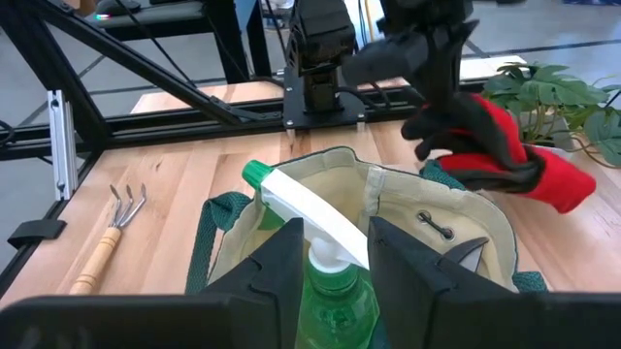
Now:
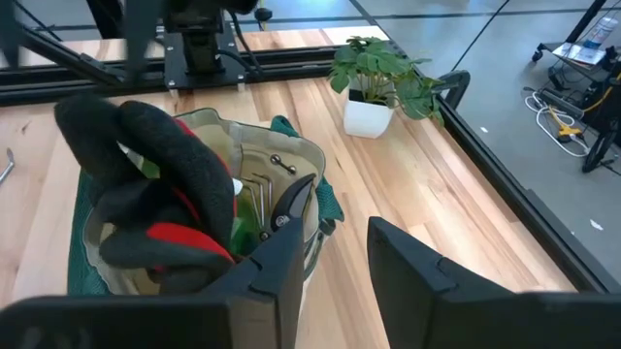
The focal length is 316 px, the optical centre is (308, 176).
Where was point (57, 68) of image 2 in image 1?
[191, 111]
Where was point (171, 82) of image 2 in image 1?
[289, 122]
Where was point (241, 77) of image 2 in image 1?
[361, 115]
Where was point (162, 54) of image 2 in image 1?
[281, 95]
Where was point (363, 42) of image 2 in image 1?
[525, 68]
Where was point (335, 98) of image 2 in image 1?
hidden
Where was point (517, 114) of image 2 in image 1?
out of view
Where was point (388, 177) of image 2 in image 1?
[564, 246]
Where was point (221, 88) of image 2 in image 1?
[339, 128]
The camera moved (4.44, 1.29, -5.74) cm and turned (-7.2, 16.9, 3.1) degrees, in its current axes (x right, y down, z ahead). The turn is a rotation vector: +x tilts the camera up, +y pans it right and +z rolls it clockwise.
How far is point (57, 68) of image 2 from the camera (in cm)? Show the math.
In image 1: (191, 111)
Lens distortion: small
With the camera's turn undone = (191, 111) rotated by (7.2, -16.9, -3.1) degrees = (55, 63)
Disparity in y = 63 − 68 = -5 px, too small to triangulate
Depth ≈ 48.1 cm
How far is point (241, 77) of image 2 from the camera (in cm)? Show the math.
In image 1: (361, 115)
Lens distortion: small
With the camera's turn undone = (361, 115) rotated by (7.2, -16.9, -3.1) degrees = (263, 72)
Disparity in x = 263 − 241 = 22 px
Pixels from centre = 263 − 308 = -45 px
Depth = (focal length × move right − pixels from centre × move ahead) / disparity = (316 × 4.44 − (-45) × (-5.74)) / 22 = (1403.04 − 258.3) / 22 = 1144.74 / 22 = 52.0 cm
